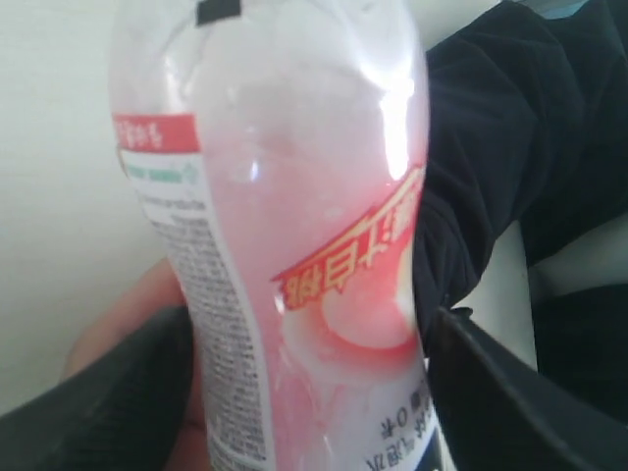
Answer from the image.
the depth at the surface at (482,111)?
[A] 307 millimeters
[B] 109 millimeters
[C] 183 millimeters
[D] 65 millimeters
A
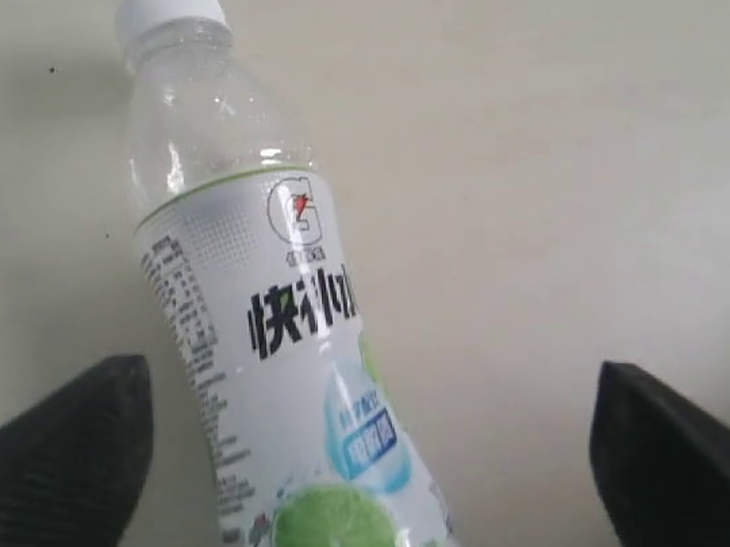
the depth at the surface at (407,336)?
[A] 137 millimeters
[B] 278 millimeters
B
